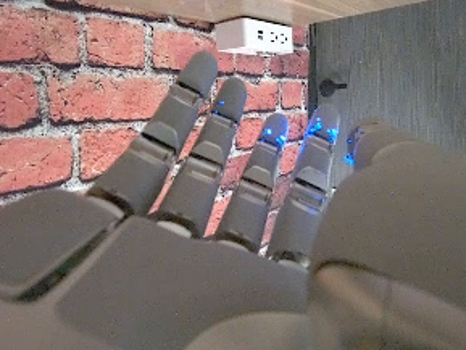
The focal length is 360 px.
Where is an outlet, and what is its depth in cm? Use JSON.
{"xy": [247, 34], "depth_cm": 58.9}
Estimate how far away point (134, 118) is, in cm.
52.9
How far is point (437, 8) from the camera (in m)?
1.608
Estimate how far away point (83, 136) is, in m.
0.470
